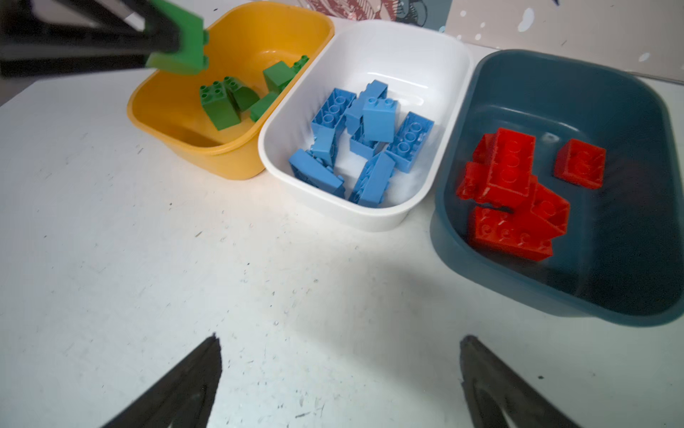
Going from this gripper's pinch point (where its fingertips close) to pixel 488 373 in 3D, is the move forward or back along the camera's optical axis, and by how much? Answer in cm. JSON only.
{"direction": "back", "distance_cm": 2.0}

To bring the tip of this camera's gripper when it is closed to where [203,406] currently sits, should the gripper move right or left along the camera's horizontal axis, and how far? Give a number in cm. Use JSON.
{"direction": "left", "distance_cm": 4.6}

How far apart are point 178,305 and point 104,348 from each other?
0.221 feet

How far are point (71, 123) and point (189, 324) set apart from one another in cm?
35.5

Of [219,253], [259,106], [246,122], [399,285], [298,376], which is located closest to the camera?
[298,376]

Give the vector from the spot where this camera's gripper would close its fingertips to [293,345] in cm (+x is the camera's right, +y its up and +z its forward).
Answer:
(-4.0, -5.9, 11.2)

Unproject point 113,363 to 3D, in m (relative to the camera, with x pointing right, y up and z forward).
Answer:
(-0.198, -0.125, 0.208)

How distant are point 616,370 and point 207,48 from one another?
20.51 inches

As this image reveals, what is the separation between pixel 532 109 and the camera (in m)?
0.29

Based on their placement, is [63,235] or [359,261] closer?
[359,261]

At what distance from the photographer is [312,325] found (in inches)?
8.36

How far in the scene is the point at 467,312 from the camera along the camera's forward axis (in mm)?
210

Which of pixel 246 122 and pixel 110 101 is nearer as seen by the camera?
pixel 246 122

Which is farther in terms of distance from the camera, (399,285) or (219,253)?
(219,253)

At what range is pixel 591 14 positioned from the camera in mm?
330

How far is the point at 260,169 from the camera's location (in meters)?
0.27

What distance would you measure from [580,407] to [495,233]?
129 millimetres

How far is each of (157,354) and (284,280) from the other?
0.12 meters

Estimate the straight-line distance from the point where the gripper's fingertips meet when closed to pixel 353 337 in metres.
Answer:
0.12

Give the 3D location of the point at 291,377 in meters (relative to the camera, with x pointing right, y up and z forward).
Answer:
(-0.041, -0.128, 0.196)

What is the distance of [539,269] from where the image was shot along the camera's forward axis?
21.9 centimetres

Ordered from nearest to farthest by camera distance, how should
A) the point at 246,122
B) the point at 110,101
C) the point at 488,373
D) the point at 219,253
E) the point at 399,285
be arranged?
the point at 488,373 < the point at 399,285 < the point at 219,253 < the point at 246,122 < the point at 110,101

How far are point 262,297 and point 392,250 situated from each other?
0.13 metres

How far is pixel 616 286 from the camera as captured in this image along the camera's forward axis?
18.8cm

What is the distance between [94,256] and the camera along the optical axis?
25.3 centimetres

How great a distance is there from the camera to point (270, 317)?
0.22 metres

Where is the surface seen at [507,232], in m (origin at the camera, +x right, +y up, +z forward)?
(0.149, -0.019, 0.215)
